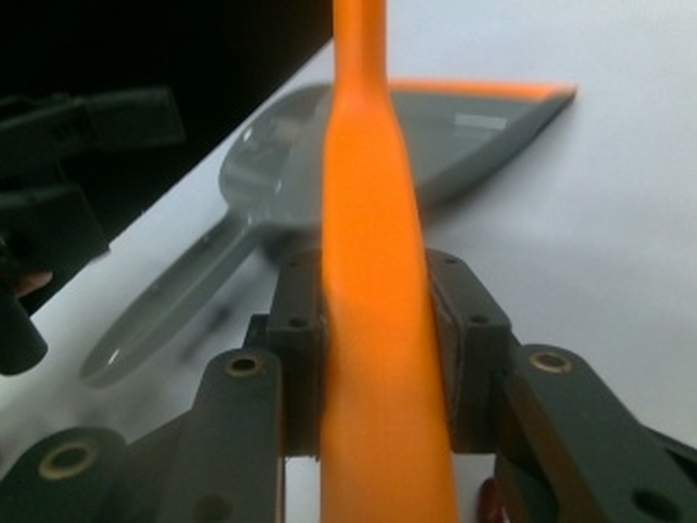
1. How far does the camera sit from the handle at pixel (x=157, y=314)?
21.2 centimeters.
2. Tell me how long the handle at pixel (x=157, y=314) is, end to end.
10.1 centimeters.
